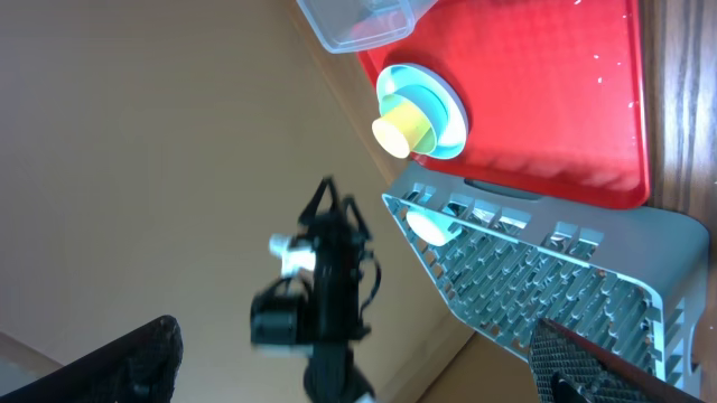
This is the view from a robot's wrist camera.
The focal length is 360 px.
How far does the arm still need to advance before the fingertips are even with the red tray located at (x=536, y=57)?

14.1 in

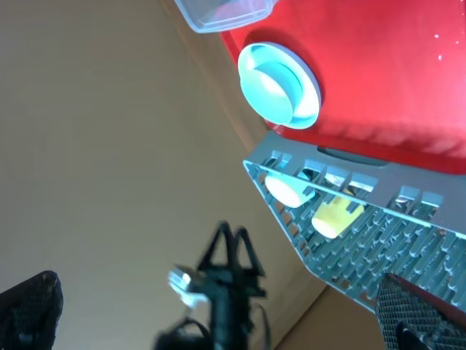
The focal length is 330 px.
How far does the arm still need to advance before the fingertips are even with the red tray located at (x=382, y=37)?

14.1 in

